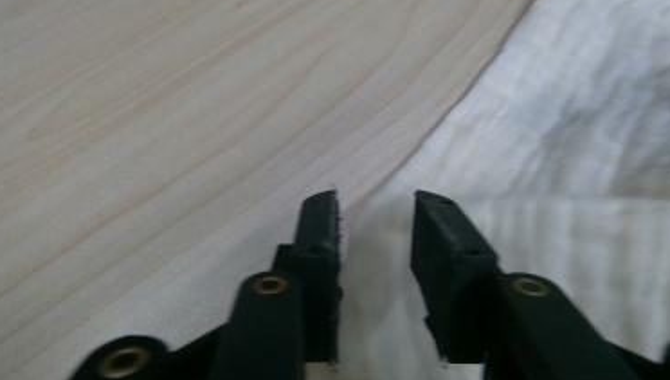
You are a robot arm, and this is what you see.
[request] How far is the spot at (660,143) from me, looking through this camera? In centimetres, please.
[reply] The camera is 14.4 cm from the spot at (660,143).
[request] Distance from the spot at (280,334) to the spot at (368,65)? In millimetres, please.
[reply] approx 128 mm
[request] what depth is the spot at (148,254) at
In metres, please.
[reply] About 0.131 m from the camera.
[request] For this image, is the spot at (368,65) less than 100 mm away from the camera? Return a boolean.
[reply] false
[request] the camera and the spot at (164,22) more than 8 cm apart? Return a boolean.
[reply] true
